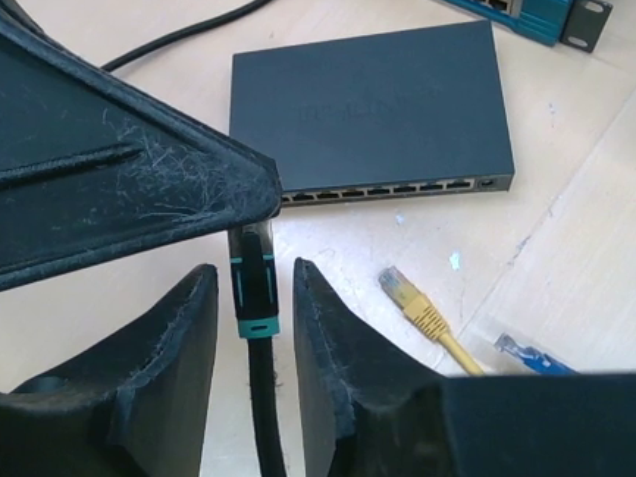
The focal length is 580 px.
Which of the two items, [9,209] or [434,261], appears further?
[434,261]

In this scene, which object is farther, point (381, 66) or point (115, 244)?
point (381, 66)

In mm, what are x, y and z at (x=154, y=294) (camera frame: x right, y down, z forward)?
(-98, 33, 345)

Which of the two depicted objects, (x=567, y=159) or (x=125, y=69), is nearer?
(x=567, y=159)

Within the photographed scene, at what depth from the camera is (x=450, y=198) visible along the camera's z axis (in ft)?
1.09

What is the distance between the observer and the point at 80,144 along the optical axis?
5.07 inches

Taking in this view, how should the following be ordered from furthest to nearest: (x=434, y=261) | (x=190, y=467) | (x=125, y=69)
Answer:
1. (x=125, y=69)
2. (x=434, y=261)
3. (x=190, y=467)

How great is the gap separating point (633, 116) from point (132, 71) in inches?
12.57

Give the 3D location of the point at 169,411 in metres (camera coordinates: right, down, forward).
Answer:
(-0.022, 0.026, 0.086)

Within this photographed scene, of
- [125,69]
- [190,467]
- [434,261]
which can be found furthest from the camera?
[125,69]

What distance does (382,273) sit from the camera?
1.055 ft

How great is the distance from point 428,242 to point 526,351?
7.8 centimetres

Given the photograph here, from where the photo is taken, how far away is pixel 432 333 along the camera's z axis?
0.30m

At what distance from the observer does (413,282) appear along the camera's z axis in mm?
322

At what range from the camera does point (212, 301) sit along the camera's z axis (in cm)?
13.7

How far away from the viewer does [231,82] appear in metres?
0.35

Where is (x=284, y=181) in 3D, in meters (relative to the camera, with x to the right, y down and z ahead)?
(-0.019, -0.032, 0.327)

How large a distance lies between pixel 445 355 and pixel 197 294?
0.703 ft

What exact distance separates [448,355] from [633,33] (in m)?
0.22

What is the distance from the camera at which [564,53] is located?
1.141 ft

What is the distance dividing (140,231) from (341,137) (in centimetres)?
21.1

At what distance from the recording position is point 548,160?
0.33 metres
